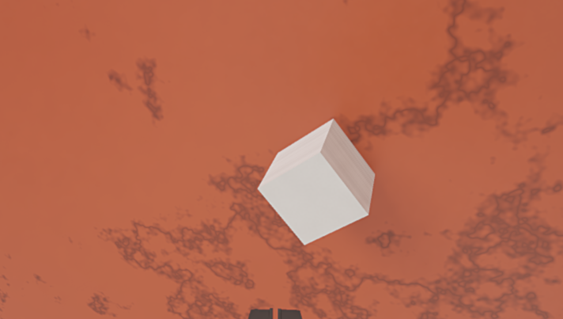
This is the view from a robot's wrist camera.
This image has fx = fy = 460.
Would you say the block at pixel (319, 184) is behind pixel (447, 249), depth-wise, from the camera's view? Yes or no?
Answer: No.
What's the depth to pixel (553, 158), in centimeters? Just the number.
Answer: 15.1
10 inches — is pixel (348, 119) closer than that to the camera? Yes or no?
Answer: Yes.
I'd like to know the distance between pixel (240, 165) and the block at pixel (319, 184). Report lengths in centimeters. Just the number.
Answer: 4.7
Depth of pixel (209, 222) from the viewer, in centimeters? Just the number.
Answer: 20.2
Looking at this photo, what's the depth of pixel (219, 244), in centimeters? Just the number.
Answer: 20.7
